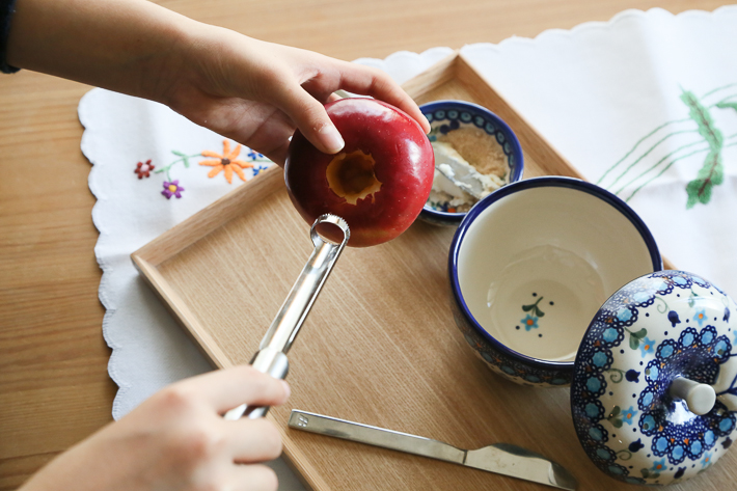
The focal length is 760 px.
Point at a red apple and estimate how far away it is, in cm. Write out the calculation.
Location: (363, 171)
Edges: (294, 205), (429, 141)
Span in the image = sqrt((429 - 294)**2 + (205 - 141)**2) = 149 px
True span ~ 7.9 cm
Depth = focal length * true span / span in the image = 760 * 7.9 / 149 = 40.3 cm
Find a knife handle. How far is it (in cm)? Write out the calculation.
Location: (376, 436)
Edges: (291, 417), (463, 457)
Span in the image = sqrt((463 - 291)**2 + (457 - 417)**2) = 177 px
True span ~ 9.9 cm
Depth = focal length * true span / span in the image = 760 * 9.9 / 177 = 42.5 cm
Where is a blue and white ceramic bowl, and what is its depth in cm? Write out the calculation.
Location: (542, 273)
Edges: (480, 356), (604, 190)
Span in the image = sqrt((604 - 480)**2 + (356 - 190)**2) = 207 px
True span ~ 12.9 cm
Depth = focal length * true span / span in the image = 760 * 12.9 / 207 = 47.4 cm
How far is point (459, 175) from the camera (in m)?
0.501
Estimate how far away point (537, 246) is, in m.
0.491
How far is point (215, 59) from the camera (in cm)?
42.6
